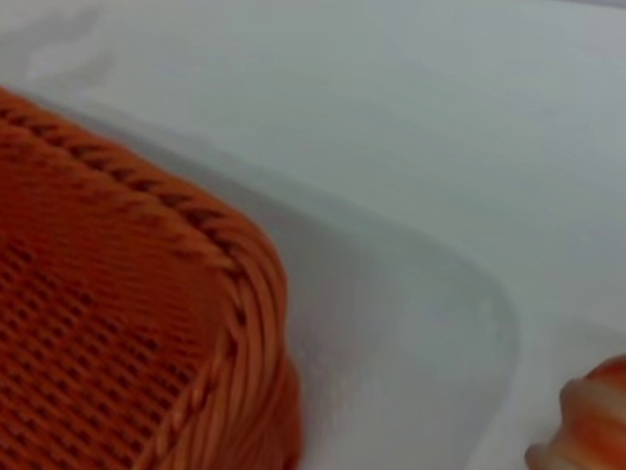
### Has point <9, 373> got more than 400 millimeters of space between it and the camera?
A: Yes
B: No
B

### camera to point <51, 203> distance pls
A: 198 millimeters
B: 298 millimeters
B

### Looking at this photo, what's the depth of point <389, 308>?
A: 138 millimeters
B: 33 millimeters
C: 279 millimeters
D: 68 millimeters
C

